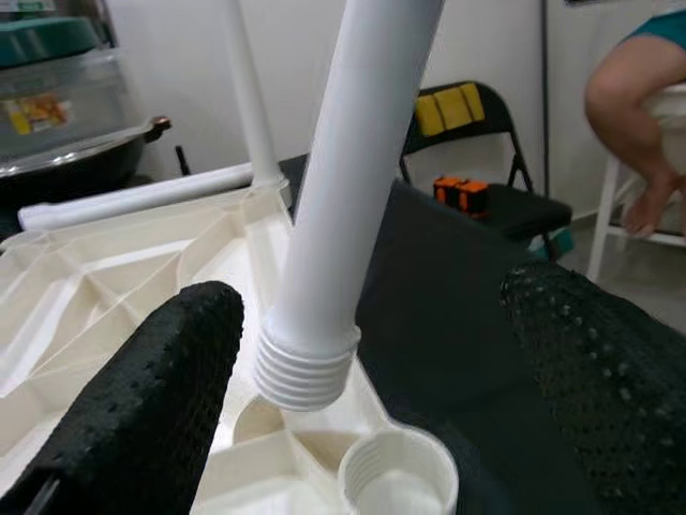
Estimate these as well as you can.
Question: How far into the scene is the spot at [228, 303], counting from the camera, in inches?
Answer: The camera is 3.6 in from the spot at [228, 303].

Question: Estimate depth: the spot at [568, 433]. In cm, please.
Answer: Roughly 7.7 cm from the viewpoint.

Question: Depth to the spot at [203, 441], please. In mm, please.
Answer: It's about 75 mm away.

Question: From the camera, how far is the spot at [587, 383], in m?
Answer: I'd say 0.070 m.

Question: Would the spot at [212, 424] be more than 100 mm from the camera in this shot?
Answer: no

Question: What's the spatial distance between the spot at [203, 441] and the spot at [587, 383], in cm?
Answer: I'd say 6.5 cm.

